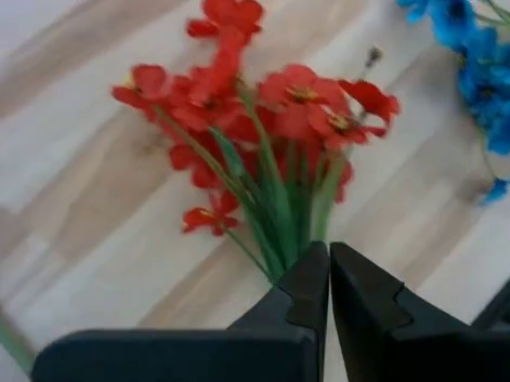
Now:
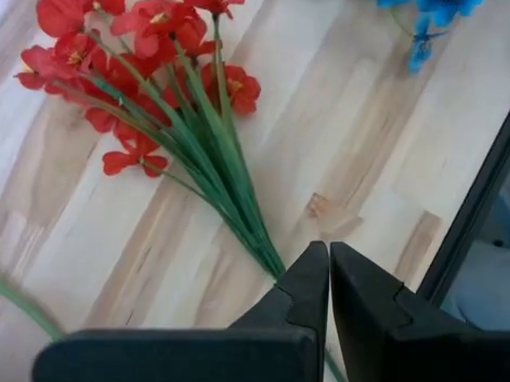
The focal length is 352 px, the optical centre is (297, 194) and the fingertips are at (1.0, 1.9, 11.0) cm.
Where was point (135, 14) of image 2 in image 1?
[286, 78]
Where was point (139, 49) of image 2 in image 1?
[275, 111]
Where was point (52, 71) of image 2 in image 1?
[162, 98]
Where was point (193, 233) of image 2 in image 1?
[236, 301]
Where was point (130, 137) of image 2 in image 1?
[207, 186]
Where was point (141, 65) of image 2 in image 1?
[270, 127]
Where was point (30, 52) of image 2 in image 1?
[146, 69]
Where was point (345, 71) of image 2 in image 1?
[428, 182]
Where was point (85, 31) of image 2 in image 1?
[232, 80]
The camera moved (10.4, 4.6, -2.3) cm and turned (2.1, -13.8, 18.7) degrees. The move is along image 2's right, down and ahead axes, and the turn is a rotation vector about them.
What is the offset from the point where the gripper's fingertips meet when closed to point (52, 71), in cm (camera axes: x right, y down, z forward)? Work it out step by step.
Same point in image 1: (162, 98)
Lens distortion: small
With the camera's turn undone = (162, 98) rotated by (-2.1, 13.8, -18.7) degrees = (233, 149)
Shift in x = 233 − 52 = 181 px
Pixels from centre = 233 − 297 = -64 px
Depth = (focal length × move right − pixels from centre × move ahead) / shift = (352 × 10.4 − (-64) × (-2.3)) / 181 = (3660.8 − 147.2) / 181 = 3513.6 / 181 = 19.4 cm
Right of the camera ≈ -13.7 cm
Down from the camera ≈ -6.9 cm
From the fingertips = (right, down, depth) − fingertips = (-13.7, -6.9, 19.4) − (1.0, 1.9, 11.0) = (-14.7, -8.8, 8.4) cm
Between the fingers? no
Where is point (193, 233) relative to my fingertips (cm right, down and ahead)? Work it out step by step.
Same point in image 1: (236, 301)
Lens distortion: small
With the camera's turn undone = (236, 301) rotated by (-2.1, 13.8, -18.7) degrees = (360, 315)
Shift in x = 360 − 193 = 167 px
Pixels from centre = 360 − 297 = 63 px
Depth = (focal length × move right − pixels from centre × move ahead) / shift = (352 × 10.4 − 63 × (-2.3)) / 167 = (3660.8 − (-144.9)) / 167 = 3805.7 / 167 = 22.8 cm
Right of the camera = (x − centre x) × depth / focal length = (193 − 297) × 22.8 / 352 = -6.7 cm
Down from the camera = (y − centre y) × depth / focal length = (233 − 194) × 22.8 / 352 = 2.5 cm
From the fingertips = (right, down, depth) − fingertips = (-6.7, 2.5, 22.8) − (1.0, 1.9, 11.0) = (-7.7, 0.6, 11.8) cm
Between the fingers? no
